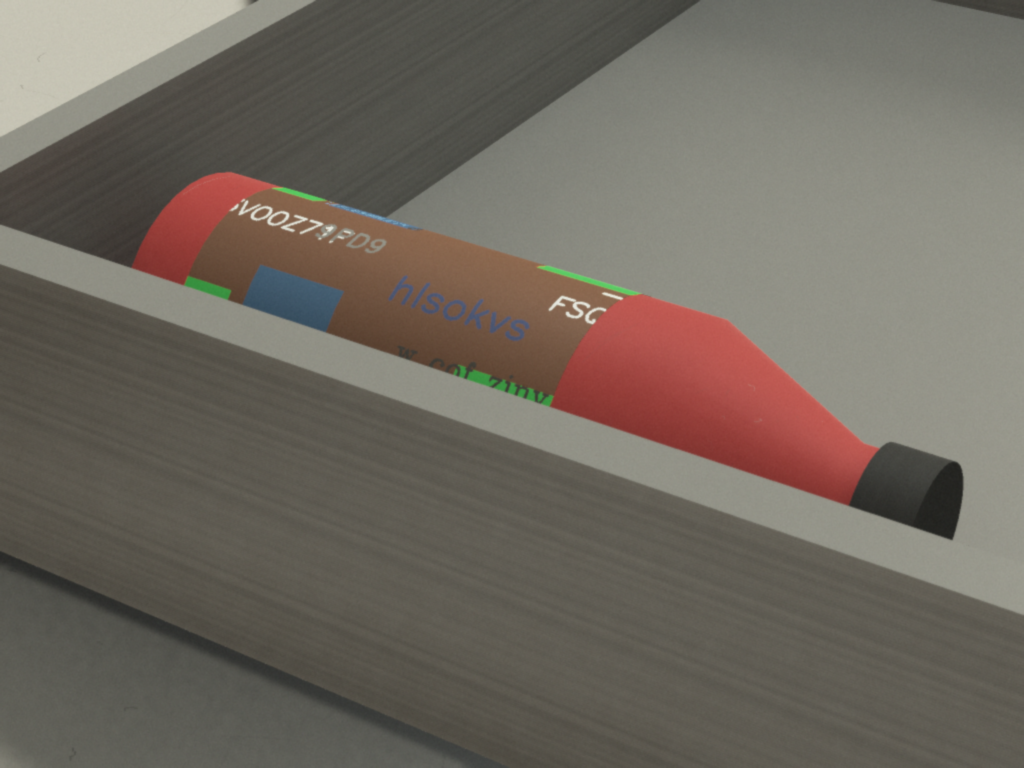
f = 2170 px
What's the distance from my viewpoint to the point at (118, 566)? It's roughly 45.1 centimetres from the lens.
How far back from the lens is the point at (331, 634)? Its depth is about 42.3 centimetres.
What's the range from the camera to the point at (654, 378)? 42.2 centimetres or so.
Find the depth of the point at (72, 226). 48.5 centimetres from the camera.
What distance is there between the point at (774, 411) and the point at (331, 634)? That's roughly 9.6 centimetres.
